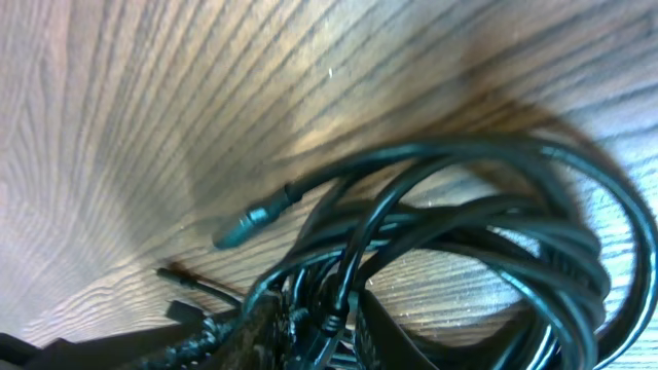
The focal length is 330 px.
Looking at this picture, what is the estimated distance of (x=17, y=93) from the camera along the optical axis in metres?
0.214

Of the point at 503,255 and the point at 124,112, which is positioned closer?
the point at 503,255

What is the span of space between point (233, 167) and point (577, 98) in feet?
0.417

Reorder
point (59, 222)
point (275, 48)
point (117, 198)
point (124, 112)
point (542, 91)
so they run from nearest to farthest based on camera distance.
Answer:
1. point (542, 91)
2. point (275, 48)
3. point (124, 112)
4. point (117, 198)
5. point (59, 222)

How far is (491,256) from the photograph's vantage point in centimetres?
10.0

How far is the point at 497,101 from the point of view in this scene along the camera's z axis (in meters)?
0.093

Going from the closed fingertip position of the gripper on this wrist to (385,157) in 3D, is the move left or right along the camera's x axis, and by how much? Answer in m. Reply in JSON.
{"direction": "right", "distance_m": 0.020}

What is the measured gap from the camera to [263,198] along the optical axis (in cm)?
15.1

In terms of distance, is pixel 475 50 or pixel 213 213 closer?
pixel 475 50

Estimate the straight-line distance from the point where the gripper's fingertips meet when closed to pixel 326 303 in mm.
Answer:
6

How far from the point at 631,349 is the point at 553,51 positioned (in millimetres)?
98

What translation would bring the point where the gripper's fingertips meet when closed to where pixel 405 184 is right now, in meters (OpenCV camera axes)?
(0.025, -0.035, 0.008)

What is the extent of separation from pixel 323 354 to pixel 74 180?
22.5cm

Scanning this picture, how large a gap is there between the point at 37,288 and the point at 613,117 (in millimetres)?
548

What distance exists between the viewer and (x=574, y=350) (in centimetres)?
10.0

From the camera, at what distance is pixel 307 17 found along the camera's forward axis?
10.7 centimetres

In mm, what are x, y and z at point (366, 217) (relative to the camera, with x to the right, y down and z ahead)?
(12, 10, 101)

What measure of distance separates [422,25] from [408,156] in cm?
3.8

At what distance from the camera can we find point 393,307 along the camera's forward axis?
144 mm

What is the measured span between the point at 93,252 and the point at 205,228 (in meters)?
0.158

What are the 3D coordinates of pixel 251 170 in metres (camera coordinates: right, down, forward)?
(-0.033, -0.006, 0.148)

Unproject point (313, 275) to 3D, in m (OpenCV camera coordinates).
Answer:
(-0.004, 0.030, 0.107)

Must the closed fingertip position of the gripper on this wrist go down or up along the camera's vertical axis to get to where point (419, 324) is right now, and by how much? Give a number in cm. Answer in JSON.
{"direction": "down", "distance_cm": 2.5}

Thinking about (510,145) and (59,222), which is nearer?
(510,145)

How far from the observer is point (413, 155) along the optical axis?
10.5 cm

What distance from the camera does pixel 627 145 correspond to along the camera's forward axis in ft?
0.274

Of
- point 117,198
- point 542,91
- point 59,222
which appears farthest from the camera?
point 59,222
